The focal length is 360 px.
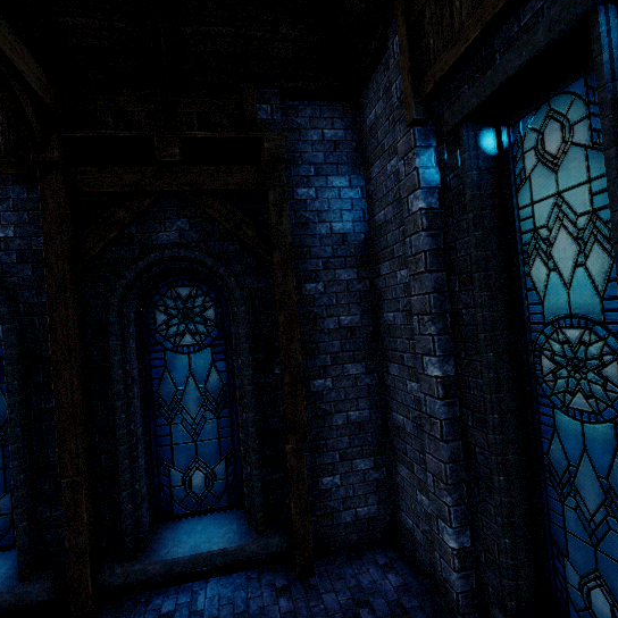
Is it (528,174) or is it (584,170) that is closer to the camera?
(584,170)

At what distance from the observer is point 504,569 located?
11.7 ft

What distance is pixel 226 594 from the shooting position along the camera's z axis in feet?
15.9

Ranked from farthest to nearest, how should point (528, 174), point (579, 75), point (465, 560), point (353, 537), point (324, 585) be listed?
point (353, 537) > point (324, 585) > point (465, 560) > point (528, 174) > point (579, 75)

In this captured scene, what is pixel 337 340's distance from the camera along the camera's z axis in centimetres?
574

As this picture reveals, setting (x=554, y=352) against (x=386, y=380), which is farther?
(x=386, y=380)

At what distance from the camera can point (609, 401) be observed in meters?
2.83

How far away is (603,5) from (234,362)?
16.4 ft

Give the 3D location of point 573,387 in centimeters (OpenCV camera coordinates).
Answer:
(221, 66, 312)

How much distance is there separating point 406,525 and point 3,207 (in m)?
7.25

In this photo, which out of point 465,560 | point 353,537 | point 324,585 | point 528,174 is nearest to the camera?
point 528,174

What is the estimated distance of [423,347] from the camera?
4.43m

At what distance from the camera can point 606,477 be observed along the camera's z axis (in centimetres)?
290

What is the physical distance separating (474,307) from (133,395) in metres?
4.51

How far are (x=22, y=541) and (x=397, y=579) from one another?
4.88 m

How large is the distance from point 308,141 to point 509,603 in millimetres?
6233

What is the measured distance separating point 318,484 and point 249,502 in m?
1.07

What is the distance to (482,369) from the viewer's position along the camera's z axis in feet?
12.0

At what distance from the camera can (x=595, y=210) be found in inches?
111

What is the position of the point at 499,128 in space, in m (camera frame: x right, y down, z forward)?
(1.86, -1.76, 3.63)

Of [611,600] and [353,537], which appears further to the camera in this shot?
[353,537]

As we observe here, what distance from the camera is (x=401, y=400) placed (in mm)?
5260

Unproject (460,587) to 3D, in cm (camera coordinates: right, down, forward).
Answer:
(170, 314, 414)
